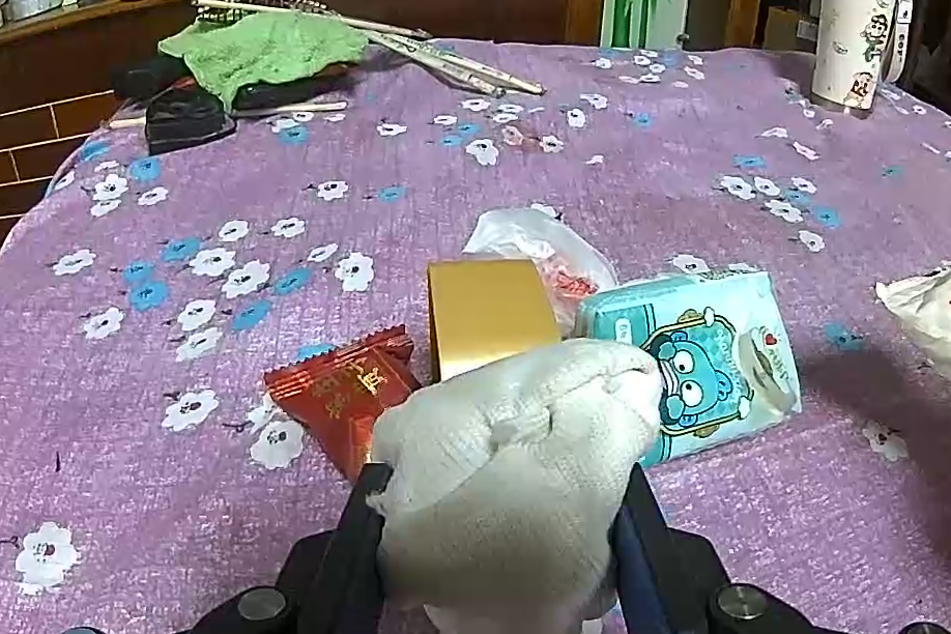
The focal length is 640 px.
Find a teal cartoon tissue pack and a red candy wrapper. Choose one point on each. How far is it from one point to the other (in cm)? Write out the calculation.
Teal cartoon tissue pack: pixel (699, 358), depth ≈ 20.2 cm
Red candy wrapper: pixel (342, 390), depth ≈ 19.1 cm
Gap across the image ≈ 11.4 cm
Depth gap = 20.2 − 19.1 = 1.1 cm
Distance = √(gap across the image² + depth gap²) = √(11.4² + 1.1²) = 11.5 cm
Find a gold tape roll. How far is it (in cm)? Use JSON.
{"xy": [492, 312], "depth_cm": 16.5}
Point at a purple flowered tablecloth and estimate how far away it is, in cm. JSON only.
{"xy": [197, 509], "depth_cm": 17.8}
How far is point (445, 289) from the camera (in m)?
0.172
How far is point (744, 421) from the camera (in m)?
0.201
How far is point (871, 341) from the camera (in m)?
0.266
